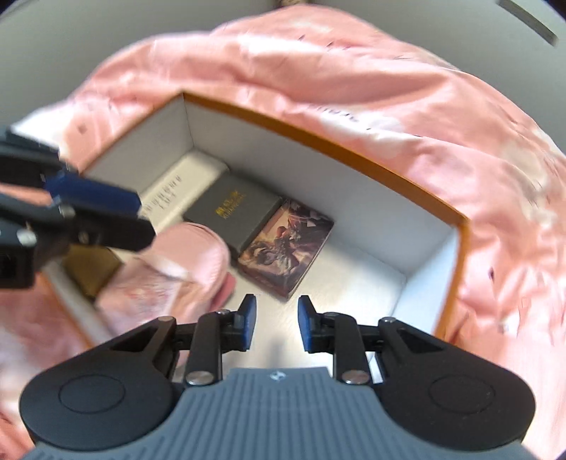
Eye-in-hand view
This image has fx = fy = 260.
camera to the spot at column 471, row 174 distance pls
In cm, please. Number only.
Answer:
25.4
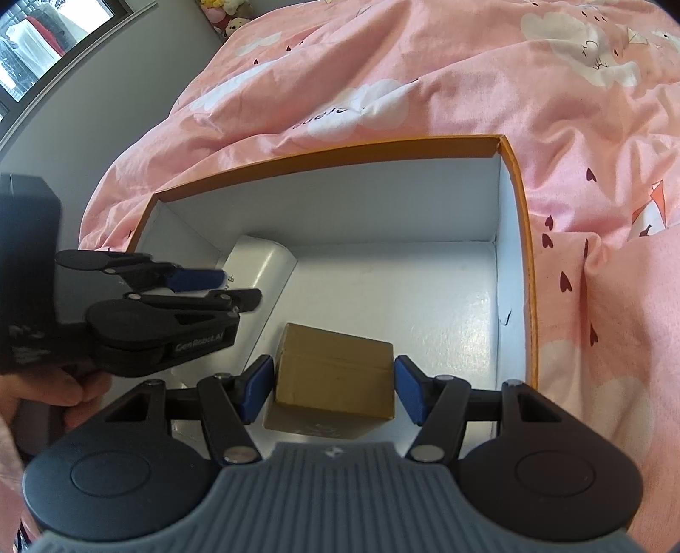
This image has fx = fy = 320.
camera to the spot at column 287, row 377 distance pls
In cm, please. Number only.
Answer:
12.5
